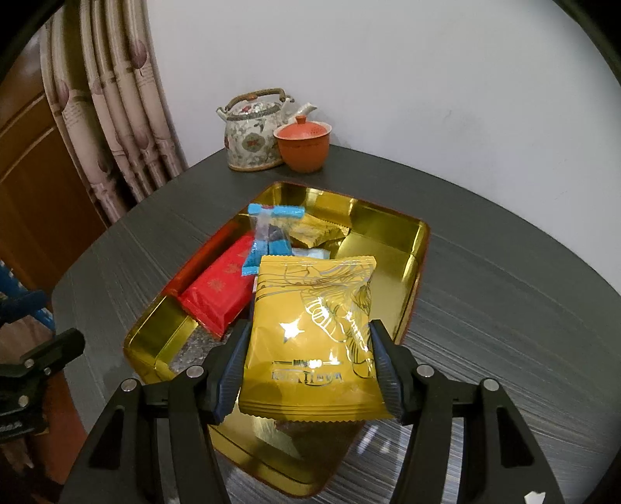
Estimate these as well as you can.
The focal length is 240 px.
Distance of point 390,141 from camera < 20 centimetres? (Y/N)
N
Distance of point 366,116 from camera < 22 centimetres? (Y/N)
N
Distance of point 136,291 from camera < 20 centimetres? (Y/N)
N
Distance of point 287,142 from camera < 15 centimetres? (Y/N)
N
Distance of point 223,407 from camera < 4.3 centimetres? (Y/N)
N
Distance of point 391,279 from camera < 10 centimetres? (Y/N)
N
